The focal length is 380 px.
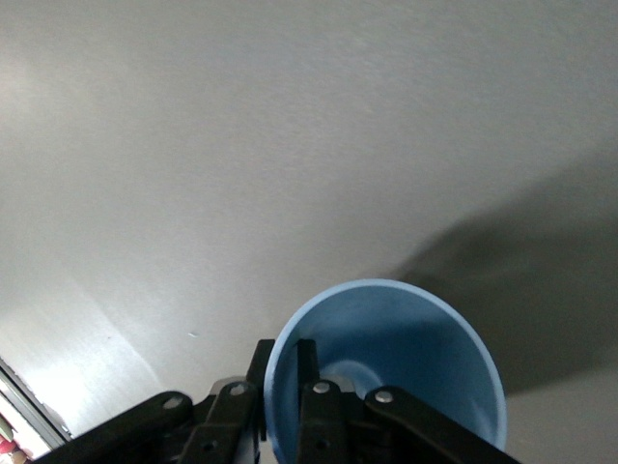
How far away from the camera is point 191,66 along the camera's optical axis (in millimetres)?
189

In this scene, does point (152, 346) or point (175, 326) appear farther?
point (152, 346)

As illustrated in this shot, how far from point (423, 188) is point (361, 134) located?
3.4 centimetres

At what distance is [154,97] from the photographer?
214 millimetres

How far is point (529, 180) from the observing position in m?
0.132

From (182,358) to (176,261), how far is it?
0.416 feet

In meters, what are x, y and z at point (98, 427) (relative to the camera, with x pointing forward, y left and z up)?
(0.101, 0.058, -0.052)

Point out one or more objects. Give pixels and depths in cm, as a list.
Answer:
- cup (424, 348): 16.4 cm

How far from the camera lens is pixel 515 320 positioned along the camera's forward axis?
159mm

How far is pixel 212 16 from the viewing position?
169 mm

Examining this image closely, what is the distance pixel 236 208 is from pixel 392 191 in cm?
9.9

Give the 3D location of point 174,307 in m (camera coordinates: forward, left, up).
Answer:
(0.322, 0.119, -0.062)

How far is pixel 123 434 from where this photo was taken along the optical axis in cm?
9.8

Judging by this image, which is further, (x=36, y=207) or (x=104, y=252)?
(x=36, y=207)

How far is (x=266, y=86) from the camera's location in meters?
0.172

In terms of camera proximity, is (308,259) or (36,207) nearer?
(308,259)

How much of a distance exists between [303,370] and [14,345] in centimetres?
93.2

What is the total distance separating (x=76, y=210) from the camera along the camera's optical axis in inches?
13.18
